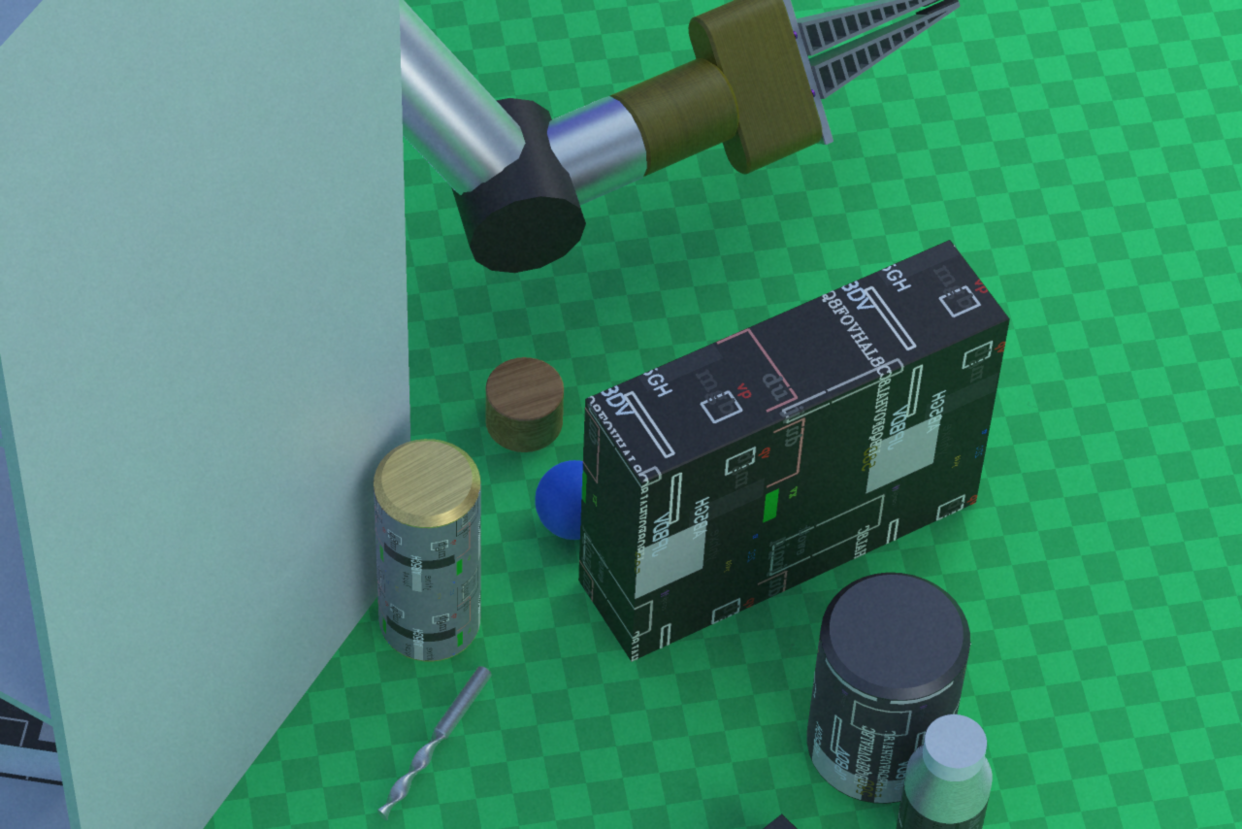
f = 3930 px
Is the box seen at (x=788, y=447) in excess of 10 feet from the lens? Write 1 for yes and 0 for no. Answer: 0
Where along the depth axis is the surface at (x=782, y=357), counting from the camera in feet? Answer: 6.4
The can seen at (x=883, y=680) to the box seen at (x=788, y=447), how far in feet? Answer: 0.4
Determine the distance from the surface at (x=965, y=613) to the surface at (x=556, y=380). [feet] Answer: 0.8
